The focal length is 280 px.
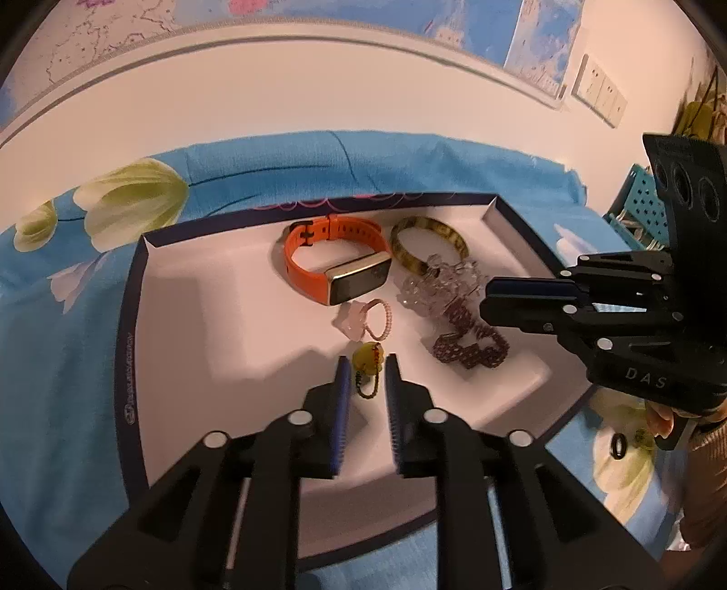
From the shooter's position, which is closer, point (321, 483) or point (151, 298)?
point (321, 483)

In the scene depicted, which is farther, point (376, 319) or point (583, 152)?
point (583, 152)

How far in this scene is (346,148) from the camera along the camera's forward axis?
0.762ft

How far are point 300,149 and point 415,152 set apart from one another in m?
0.119

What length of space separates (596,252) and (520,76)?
0.253m

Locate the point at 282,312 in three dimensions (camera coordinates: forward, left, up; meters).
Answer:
(0.151, 0.047, -0.011)

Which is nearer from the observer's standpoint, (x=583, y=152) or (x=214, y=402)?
(x=214, y=402)

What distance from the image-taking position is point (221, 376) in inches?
4.79

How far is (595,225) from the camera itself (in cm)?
34.6

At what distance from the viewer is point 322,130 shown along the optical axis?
8.95 inches

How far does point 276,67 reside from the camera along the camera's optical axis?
16.6 cm

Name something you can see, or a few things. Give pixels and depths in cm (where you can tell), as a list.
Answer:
- small black ring (618, 445)
- shallow white tray (181, 327): 13.2 cm
- yellow charm ring (366, 357)
- pink ring (379, 318)
- blue floral cloth (60, 363)
- orange smartwatch (336, 261)

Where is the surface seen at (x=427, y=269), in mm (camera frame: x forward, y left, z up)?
(181, -41, 15)

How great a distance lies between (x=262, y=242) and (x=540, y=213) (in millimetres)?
325

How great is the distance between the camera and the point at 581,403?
0.113 meters

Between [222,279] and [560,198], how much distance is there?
20.71 inches

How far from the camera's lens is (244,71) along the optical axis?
157mm

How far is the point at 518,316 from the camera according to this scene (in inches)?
4.82
